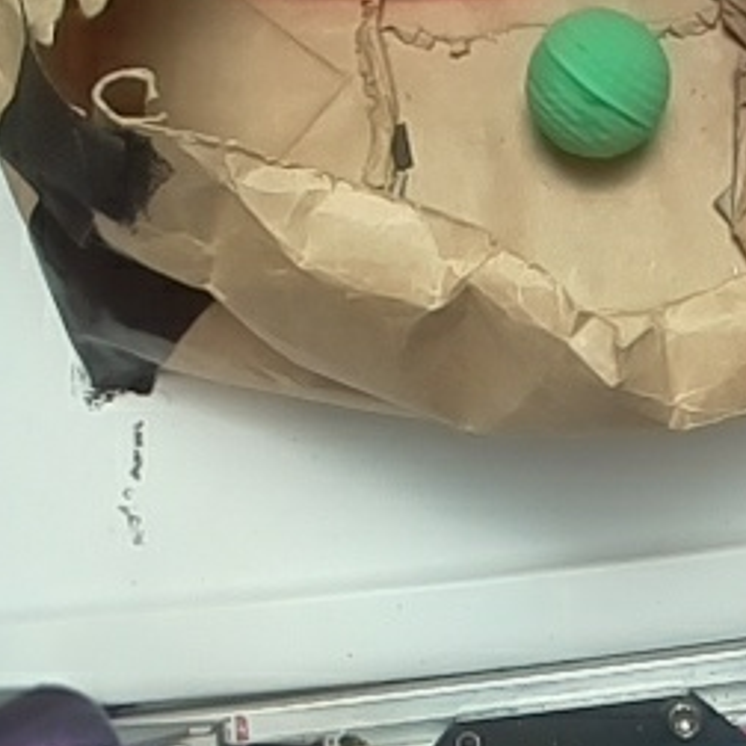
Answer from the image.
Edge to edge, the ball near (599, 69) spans 4.0 centimeters.
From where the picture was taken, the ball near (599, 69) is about 27.6 centimeters away.
